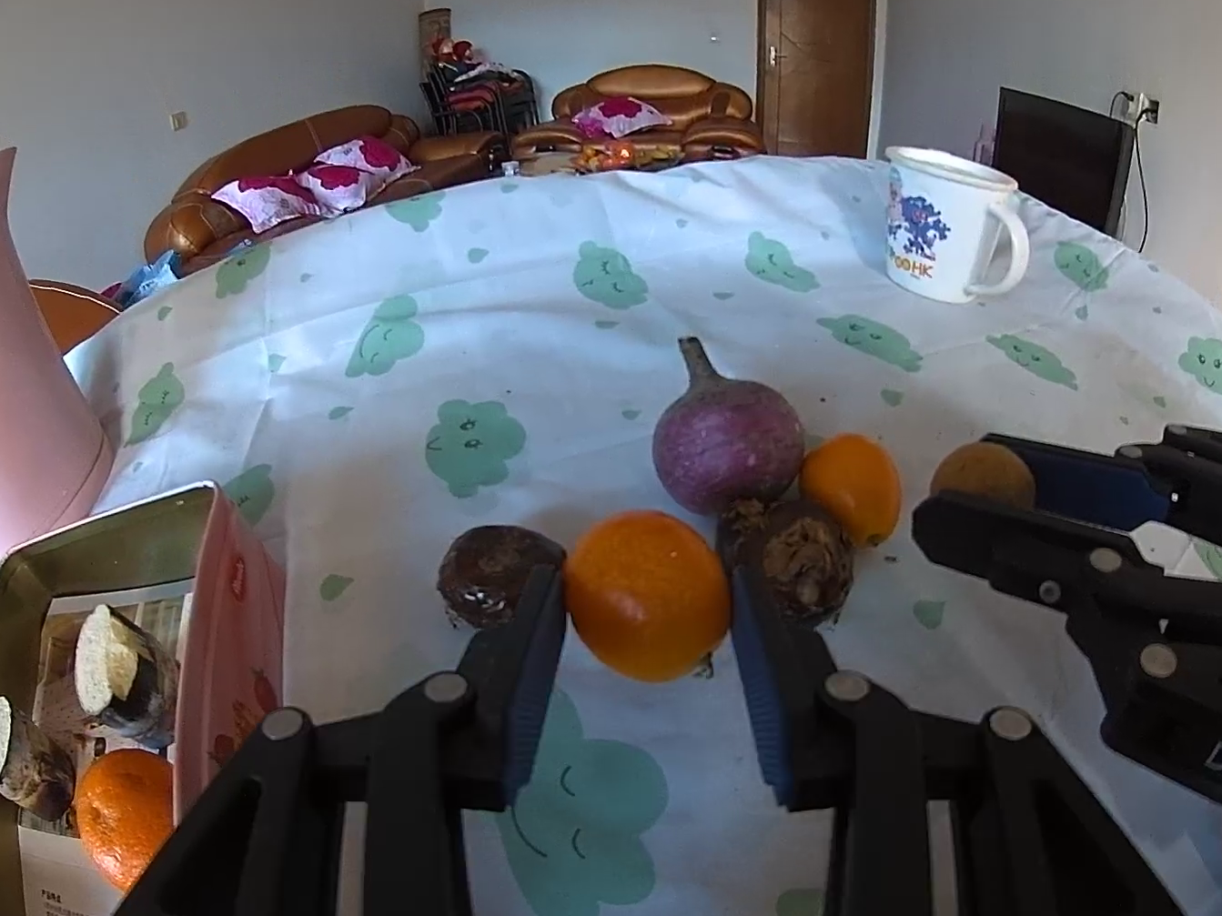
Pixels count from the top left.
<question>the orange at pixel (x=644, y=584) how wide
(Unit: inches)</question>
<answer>About 1.5 inches across.</answer>
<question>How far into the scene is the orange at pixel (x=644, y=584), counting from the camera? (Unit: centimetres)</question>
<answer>Depth: 11.0 centimetres.</answer>
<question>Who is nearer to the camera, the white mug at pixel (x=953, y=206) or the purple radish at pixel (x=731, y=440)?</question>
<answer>The purple radish, it seems.</answer>
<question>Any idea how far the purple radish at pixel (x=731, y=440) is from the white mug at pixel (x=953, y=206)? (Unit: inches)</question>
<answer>That's roughly 10.4 inches.</answer>
